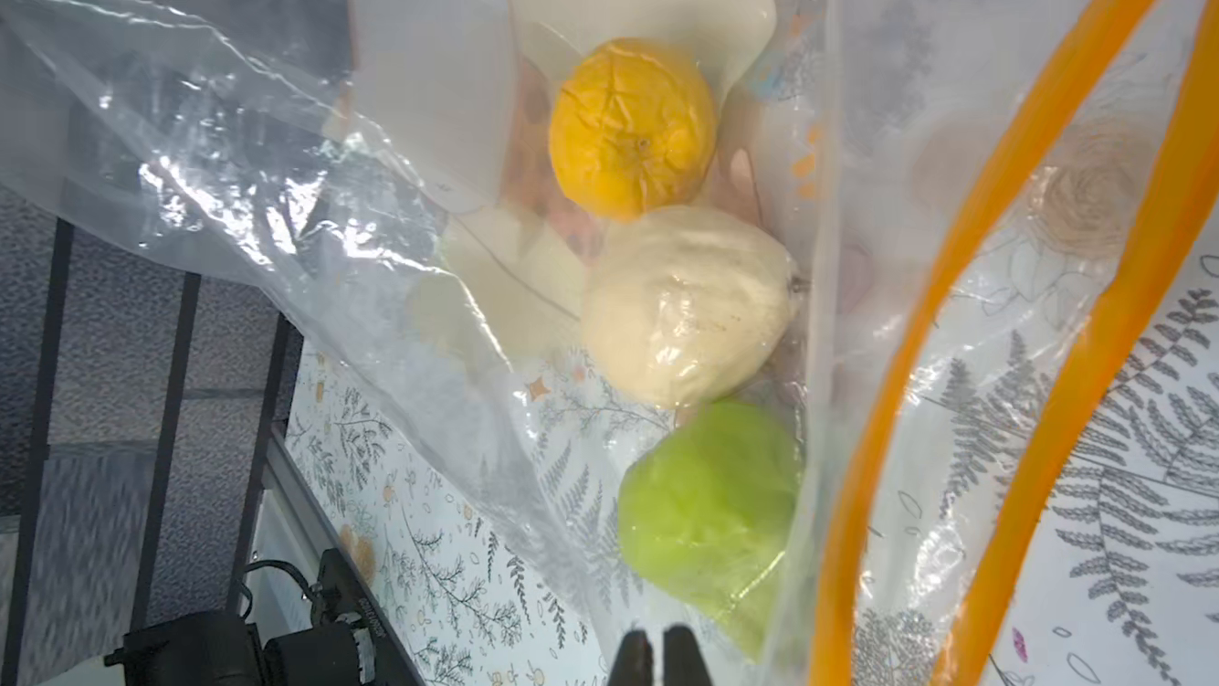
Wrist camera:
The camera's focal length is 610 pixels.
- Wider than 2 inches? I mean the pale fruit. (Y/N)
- Y.
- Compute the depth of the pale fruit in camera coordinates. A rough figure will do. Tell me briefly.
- Estimated at 8 inches.
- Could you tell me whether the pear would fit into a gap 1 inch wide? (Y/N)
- N.
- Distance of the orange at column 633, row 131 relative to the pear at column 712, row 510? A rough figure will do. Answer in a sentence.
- It's about 5 inches.
